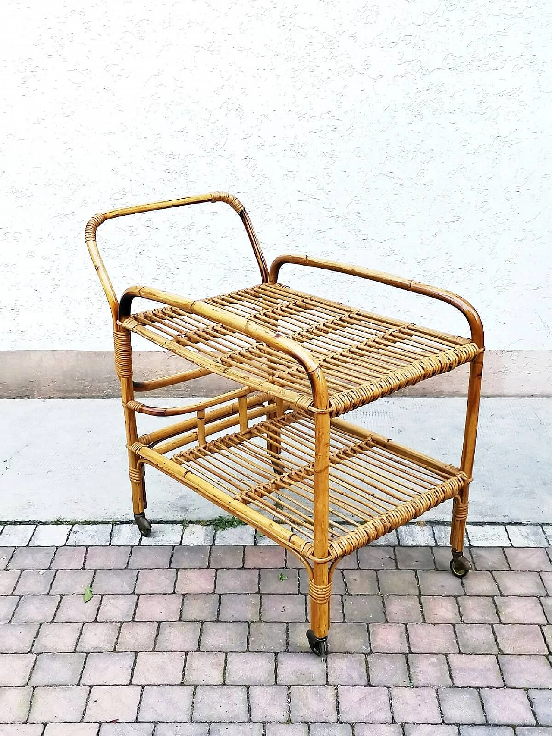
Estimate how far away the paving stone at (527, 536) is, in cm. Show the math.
Endpoints: (508, 537), (545, 536)
Real size ≈ 12.9 cm
Size in the image = √((545 − 508)² + (537 − 536)²) = 37 px
Focal length ≈ 760 px
Depth = focal length × real size ÷ size in the image = 760 × 12.9 ÷ 37 = 265.0 cm
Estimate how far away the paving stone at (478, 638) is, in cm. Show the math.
Endpoints: (457, 638), (494, 638)
Real size ≈ 10.9 cm
Size in the image = 494 − 457 = 37 px
Depth = focal length × real size ÷ size in the image = 760 × 10.9 ÷ 37 = 223.9 cm
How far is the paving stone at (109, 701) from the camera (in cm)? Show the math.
Endpoints: (87, 703), (138, 703)
Real size ≈ 13.6 cm
Size in the image = 138 − 87 = 51 px
Depth = focal length × real size ÷ size in the image = 760 × 13.6 ÷ 51 = 202.7 cm
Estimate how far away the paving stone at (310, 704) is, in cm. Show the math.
Endpoints: (290, 704), (336, 704)
Real size ≈ 12.3 cm
Size in the image = 336 − 290 = 46 px
Depth = focal length × real size ÷ size in the image = 760 × 12.3 ÷ 46 = 203.2 cm
